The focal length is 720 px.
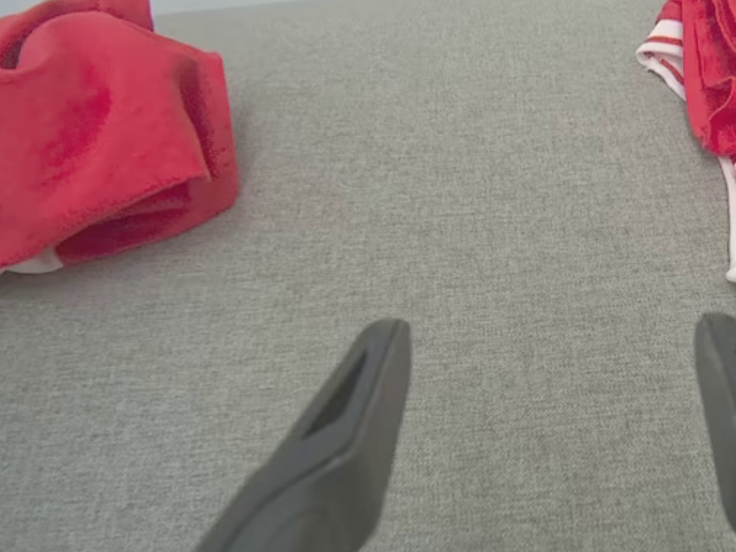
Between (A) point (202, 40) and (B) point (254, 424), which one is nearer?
(B) point (254, 424)

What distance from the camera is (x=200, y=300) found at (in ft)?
0.84

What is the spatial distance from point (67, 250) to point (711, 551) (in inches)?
9.07

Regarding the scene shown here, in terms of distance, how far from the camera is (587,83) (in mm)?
303

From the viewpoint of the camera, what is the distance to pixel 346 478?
87 mm

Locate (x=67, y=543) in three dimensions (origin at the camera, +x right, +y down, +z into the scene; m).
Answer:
(-0.076, 0.070, 0.207)

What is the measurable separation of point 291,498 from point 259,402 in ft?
0.47

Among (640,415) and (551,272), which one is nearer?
(640,415)

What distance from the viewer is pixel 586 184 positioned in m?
0.25

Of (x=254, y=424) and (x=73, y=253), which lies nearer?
(x=254, y=424)

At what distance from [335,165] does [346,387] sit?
202 millimetres

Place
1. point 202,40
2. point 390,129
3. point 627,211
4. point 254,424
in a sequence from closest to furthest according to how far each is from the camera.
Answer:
1. point 254,424
2. point 627,211
3. point 390,129
4. point 202,40

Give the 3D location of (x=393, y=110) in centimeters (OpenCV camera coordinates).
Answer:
(1.2, -7.1, 31.5)

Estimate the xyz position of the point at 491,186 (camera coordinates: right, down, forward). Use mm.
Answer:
(45, -34, 262)

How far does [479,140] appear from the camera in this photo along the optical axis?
285mm

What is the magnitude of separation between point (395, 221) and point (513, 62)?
0.397 feet

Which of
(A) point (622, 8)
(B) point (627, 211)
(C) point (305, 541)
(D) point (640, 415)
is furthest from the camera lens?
(A) point (622, 8)

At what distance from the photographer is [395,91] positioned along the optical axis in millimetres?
328

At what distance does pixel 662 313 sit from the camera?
203 mm

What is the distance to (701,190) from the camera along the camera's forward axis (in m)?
0.23

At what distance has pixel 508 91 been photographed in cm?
30.9

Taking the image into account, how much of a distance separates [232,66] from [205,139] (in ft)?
0.39

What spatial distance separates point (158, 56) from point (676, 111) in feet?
0.62
